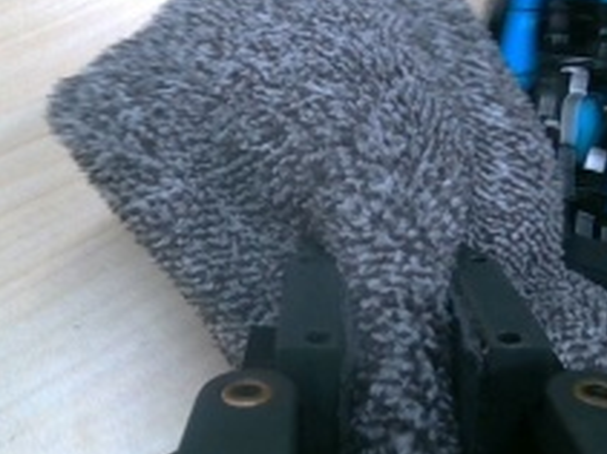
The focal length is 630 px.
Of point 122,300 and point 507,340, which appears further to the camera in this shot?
point 122,300

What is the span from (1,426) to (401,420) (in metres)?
0.11

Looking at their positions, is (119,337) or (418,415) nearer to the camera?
(418,415)

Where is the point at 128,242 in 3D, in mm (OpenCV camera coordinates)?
(-48, 4, 172)

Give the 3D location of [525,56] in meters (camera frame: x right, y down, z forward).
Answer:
(0.064, -0.049, 0.179)

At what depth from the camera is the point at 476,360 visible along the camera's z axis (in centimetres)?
7.3

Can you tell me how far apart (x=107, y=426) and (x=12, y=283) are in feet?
0.15

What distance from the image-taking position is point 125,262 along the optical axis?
170 millimetres

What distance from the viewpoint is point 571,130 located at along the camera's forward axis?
0.17m

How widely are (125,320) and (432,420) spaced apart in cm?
10.5

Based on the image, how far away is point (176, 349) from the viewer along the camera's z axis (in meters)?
0.16

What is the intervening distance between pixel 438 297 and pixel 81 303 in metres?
0.11

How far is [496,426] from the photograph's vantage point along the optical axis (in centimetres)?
7.3

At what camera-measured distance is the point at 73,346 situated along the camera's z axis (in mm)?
159

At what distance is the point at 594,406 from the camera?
0.212 ft

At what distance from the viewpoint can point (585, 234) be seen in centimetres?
15.2
